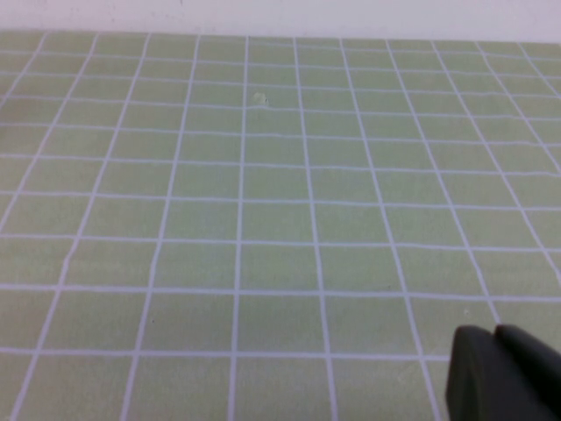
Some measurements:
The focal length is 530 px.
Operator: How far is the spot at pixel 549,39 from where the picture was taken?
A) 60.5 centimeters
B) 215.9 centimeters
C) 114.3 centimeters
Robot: A
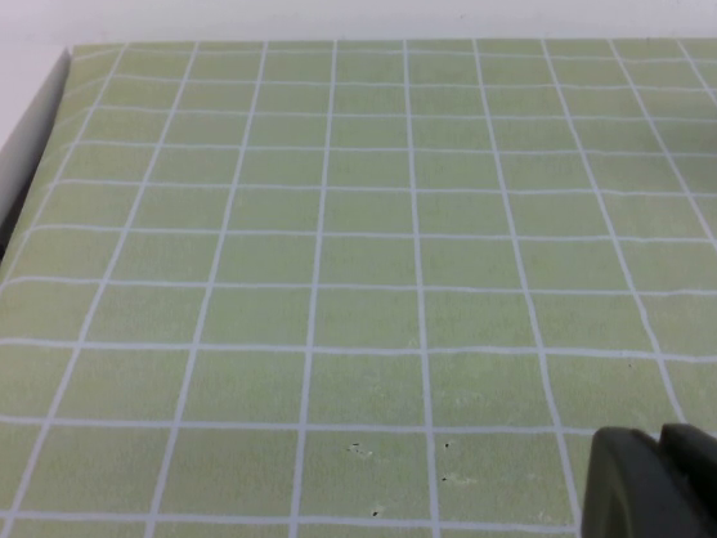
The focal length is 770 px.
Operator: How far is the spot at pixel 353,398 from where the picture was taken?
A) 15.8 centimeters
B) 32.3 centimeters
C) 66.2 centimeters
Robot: B
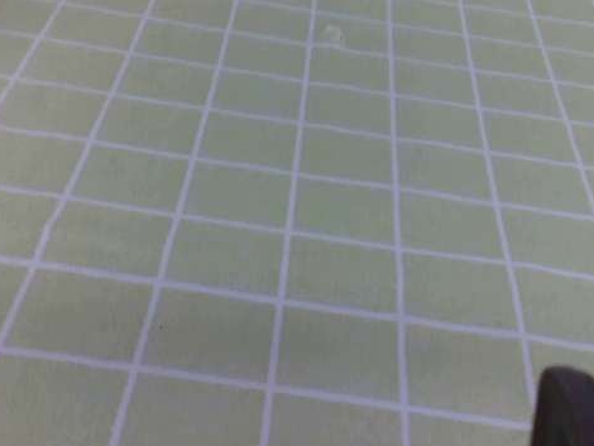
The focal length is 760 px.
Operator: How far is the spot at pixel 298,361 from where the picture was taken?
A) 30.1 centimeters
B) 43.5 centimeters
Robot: A
